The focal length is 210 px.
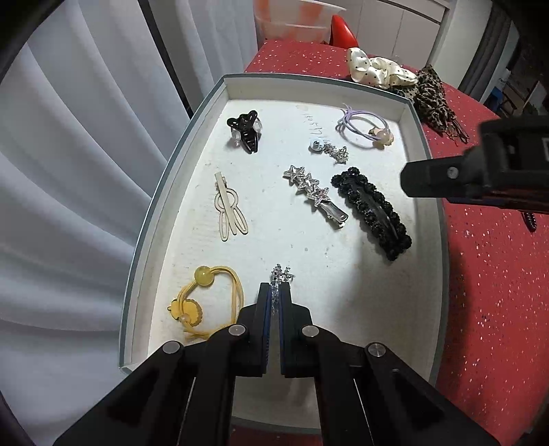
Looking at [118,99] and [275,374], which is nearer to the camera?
[275,374]

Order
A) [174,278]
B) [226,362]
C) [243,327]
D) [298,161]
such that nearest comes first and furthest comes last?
[226,362]
[243,327]
[174,278]
[298,161]

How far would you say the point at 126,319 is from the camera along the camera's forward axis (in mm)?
109

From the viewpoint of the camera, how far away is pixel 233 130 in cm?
16.7

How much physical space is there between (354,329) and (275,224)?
3.72 inches

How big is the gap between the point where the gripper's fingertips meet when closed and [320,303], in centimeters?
3.3

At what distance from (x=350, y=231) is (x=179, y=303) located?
13.5 centimetres

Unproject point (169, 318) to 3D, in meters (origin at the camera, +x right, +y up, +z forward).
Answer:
(-0.080, -0.063, 0.136)

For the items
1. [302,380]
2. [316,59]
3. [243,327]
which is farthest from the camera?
[316,59]

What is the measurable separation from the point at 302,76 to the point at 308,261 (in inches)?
7.31

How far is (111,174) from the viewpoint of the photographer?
0.216 m

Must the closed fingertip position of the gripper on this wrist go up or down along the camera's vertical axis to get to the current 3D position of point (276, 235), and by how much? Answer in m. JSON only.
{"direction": "up", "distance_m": 0.034}

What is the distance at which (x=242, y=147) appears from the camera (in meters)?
0.182

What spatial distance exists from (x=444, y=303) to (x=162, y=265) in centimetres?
20.8

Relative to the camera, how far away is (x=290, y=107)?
7.82 inches

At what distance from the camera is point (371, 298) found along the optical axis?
0.441 feet

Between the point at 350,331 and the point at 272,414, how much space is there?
3.30 inches

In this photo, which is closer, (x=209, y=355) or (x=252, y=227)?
(x=209, y=355)

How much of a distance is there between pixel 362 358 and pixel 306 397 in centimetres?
8.5

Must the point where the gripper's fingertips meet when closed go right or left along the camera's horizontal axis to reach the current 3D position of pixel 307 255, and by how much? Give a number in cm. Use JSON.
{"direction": "right", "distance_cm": 2.2}

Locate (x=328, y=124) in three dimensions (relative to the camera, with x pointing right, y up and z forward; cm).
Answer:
(5.2, 10.9, 18.8)

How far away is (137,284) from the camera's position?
121 millimetres

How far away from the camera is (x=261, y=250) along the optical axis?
5.89 inches

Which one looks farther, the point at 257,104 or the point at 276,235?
the point at 257,104

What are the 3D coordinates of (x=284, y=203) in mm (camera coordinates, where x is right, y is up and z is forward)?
(6, 24, 161)

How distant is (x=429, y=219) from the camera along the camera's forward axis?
0.137 metres

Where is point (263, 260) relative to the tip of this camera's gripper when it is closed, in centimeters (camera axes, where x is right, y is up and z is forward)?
(-0.9, 1.6, 1.7)
